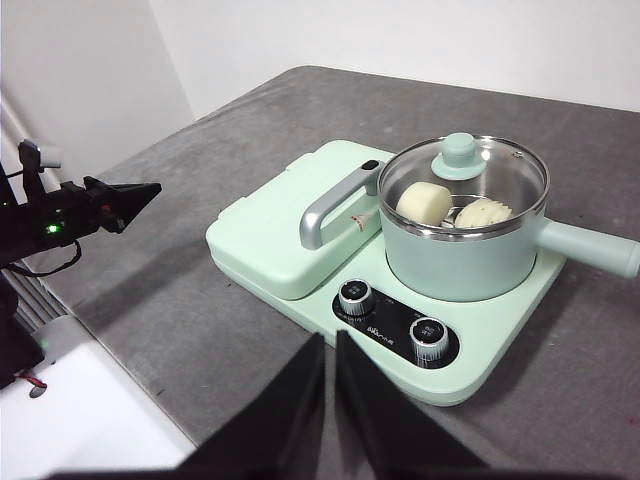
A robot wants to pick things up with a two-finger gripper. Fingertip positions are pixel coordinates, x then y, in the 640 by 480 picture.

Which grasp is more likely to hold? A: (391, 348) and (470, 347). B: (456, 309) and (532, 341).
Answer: A

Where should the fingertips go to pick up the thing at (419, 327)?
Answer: [[399, 342], [461, 342]]

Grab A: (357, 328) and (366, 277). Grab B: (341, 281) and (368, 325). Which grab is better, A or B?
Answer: B

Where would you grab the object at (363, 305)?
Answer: [[332, 280], [383, 324]]

